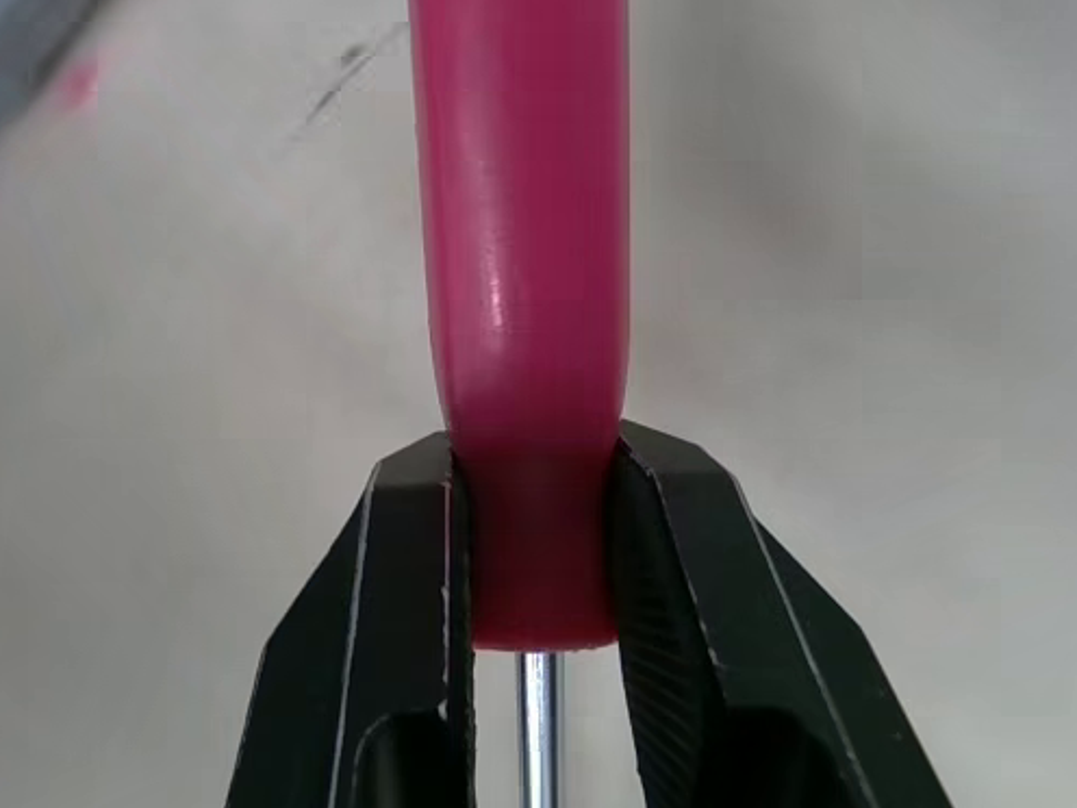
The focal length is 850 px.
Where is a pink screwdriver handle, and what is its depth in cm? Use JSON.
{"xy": [522, 209], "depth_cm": 8.2}
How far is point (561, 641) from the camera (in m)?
0.09
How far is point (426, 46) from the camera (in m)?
0.08
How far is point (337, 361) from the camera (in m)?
0.15
